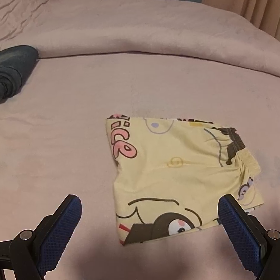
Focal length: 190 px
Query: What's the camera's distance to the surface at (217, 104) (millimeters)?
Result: 414 millimeters
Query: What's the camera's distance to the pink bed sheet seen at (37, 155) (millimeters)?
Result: 296 millimeters
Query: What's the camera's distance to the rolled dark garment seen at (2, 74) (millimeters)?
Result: 357 millimeters
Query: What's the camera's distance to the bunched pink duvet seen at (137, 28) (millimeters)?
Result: 527 millimeters
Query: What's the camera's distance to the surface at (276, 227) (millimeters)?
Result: 222 millimeters
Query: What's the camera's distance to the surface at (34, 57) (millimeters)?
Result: 477 millimeters
